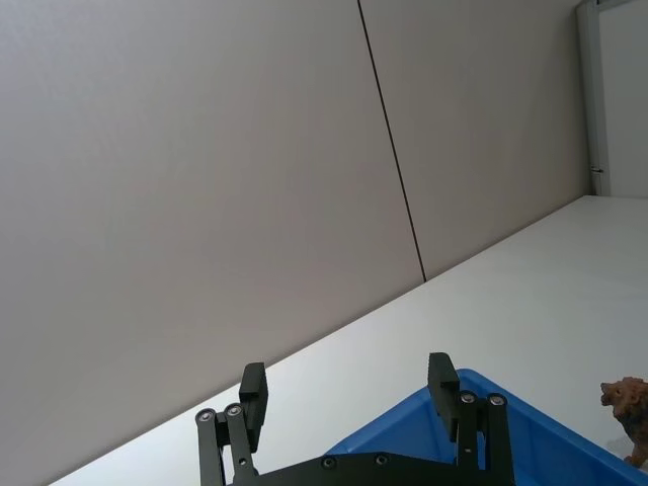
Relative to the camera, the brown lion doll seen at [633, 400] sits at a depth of 27.4 centimeters.
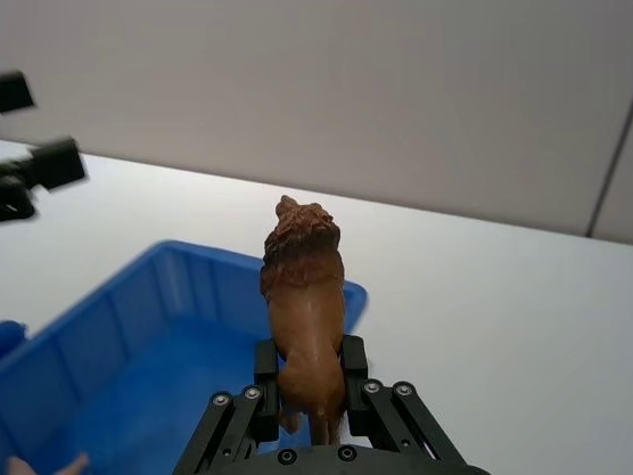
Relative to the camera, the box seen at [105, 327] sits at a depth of 31.0 centimeters.
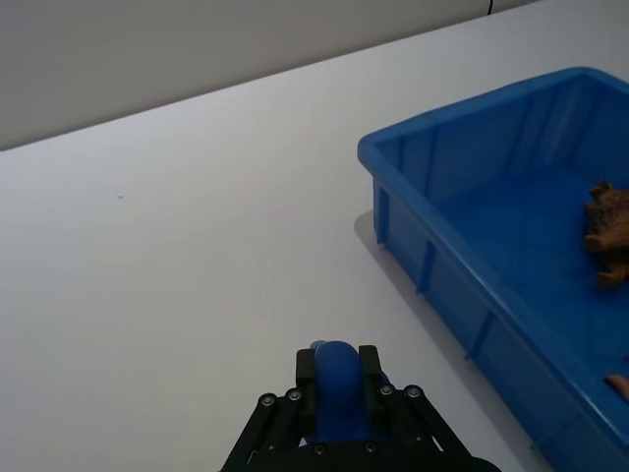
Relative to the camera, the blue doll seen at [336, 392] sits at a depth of 15.2 centimeters.
